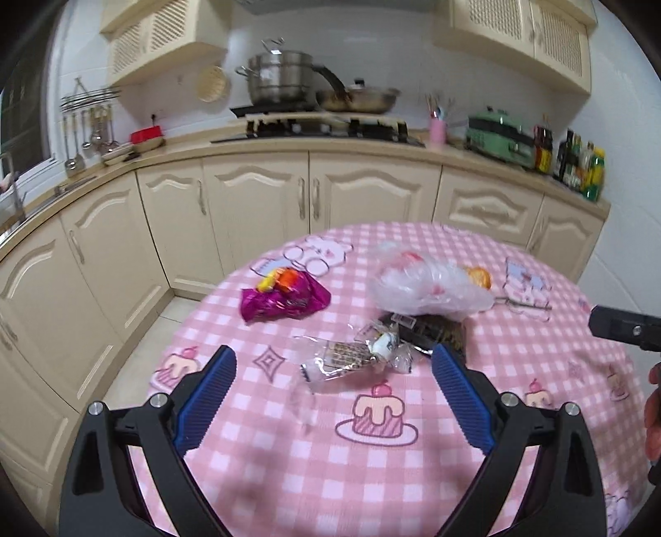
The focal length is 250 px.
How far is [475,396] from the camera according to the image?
2.79 inches

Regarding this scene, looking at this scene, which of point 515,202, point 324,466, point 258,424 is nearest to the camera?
point 324,466

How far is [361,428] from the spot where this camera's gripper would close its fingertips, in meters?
0.07

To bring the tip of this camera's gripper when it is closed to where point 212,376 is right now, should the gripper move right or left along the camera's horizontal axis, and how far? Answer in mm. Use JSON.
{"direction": "left", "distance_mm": 46}

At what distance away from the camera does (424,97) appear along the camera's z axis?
94.0 centimetres

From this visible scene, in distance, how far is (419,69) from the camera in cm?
85.7

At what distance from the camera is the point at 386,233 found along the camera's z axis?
0.36 m

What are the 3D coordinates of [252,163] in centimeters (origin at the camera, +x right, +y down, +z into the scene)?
(-26.4, -36.9, 74.6)

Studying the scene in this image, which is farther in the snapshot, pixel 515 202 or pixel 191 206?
pixel 191 206

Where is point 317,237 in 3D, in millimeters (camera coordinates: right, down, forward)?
(-21, -54, 349)

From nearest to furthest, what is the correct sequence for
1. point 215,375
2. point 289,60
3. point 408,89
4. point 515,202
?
1. point 215,375
2. point 515,202
3. point 289,60
4. point 408,89

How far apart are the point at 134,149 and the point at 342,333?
166.3cm

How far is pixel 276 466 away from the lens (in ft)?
0.40

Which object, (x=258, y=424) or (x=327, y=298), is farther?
(x=327, y=298)

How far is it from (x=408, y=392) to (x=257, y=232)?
0.84 meters

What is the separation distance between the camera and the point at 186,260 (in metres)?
1.04

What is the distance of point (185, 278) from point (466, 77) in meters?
1.72

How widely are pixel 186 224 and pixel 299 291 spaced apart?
946 millimetres

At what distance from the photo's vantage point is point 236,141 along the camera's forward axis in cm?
73.1

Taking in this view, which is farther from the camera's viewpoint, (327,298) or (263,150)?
(263,150)

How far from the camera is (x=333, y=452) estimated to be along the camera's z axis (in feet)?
0.43

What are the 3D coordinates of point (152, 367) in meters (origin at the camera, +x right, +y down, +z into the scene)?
(-0.799, 0.403, 0.867)

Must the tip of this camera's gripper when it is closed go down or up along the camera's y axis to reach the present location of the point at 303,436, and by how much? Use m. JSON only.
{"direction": "down", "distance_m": 0.068}

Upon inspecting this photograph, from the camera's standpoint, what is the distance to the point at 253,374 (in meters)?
0.18

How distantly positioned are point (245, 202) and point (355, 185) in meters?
0.39

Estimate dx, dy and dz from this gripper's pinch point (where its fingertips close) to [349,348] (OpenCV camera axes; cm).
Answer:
(1.1, 1.4, 3.5)

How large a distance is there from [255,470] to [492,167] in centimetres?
86.7
